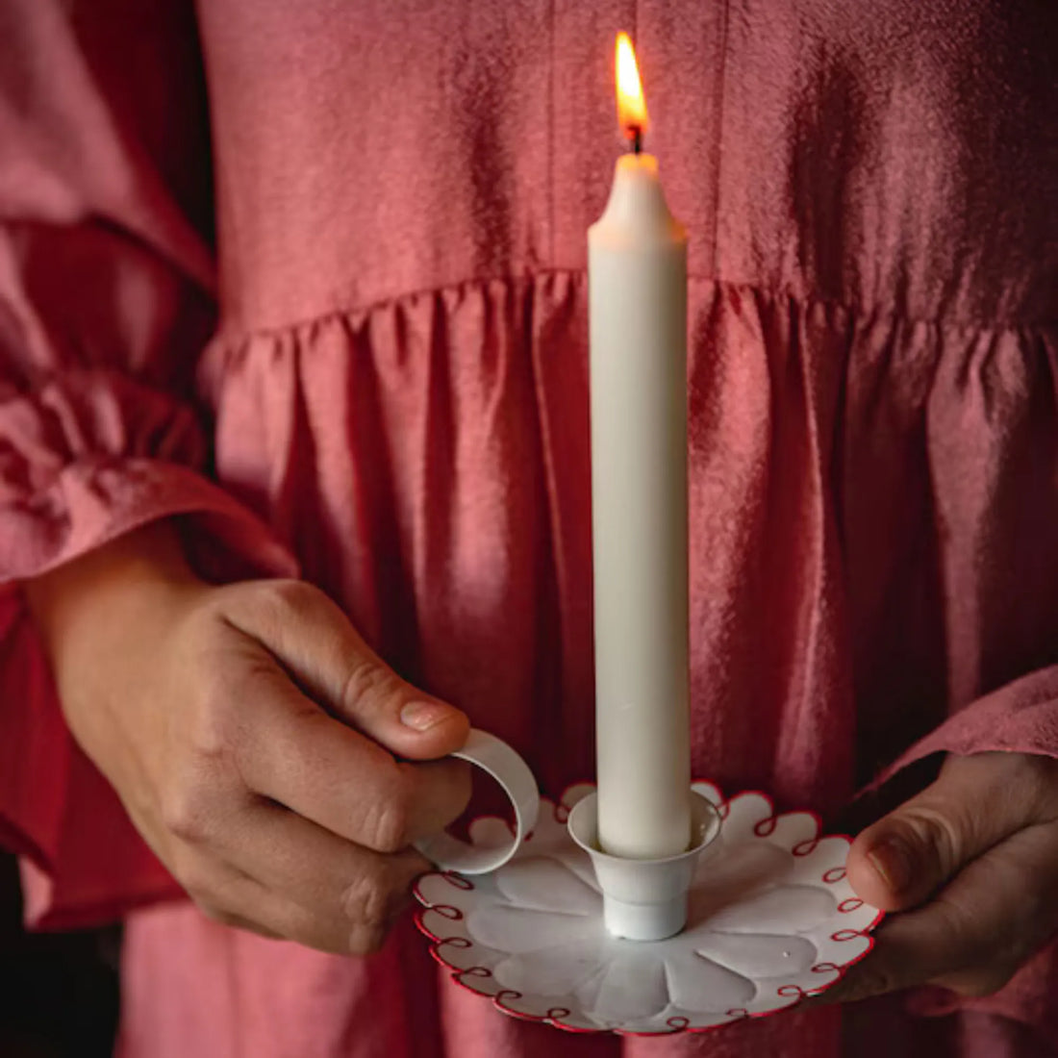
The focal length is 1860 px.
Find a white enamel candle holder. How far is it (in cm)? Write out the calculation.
Location: (595, 897)
Edges: (415, 894), (871, 926)
Apparent size = √((871 − 415)² + (926 − 894)²) = 457 px
Physical size ≈ 10.9 cm
Distance from the camera = focal length × physical size ÷ apparent size = 1860 × 10.9 ÷ 457 = 44.4 cm
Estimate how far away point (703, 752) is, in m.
0.51
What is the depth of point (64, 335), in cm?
55.9
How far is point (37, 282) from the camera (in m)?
0.55
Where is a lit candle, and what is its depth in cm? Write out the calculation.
Location: (639, 497)
Edges: (626, 40), (645, 853)
Apparent size = √((645 − 626)² + (853 − 40)²) = 813 px
Physical size ≈ 17.9 cm
Distance from the camera = focal length × physical size ÷ apparent size = 1860 × 17.9 ÷ 813 = 41.0 cm
